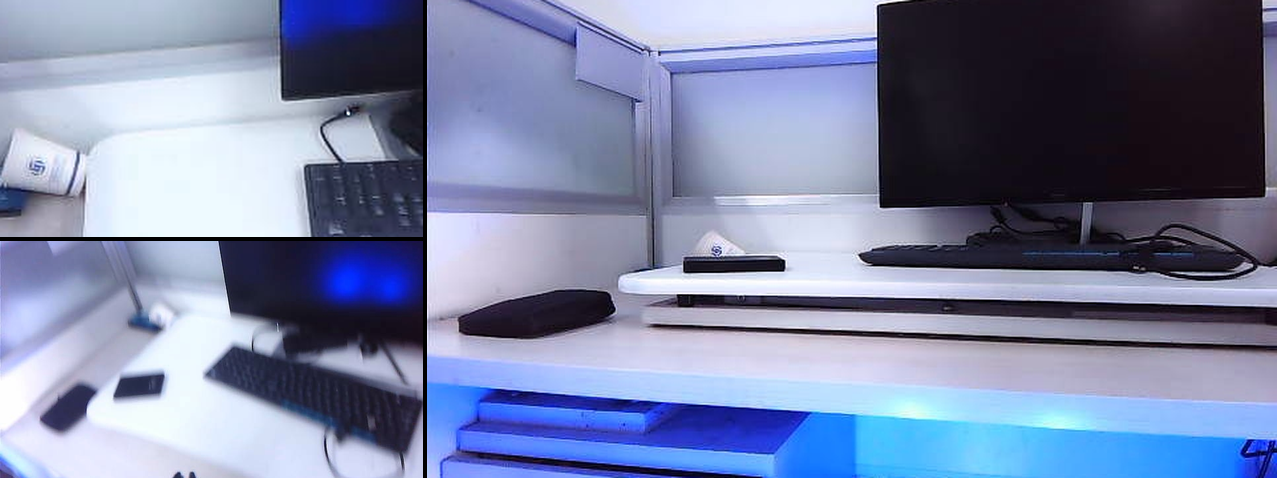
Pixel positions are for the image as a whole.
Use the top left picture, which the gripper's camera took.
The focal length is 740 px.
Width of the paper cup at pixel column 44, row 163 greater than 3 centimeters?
yes

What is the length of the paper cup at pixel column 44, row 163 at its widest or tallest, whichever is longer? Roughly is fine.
9 centimeters end to end.

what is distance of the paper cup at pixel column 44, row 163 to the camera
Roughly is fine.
The paper cup at pixel column 44, row 163 sits about 89 centimeters away.

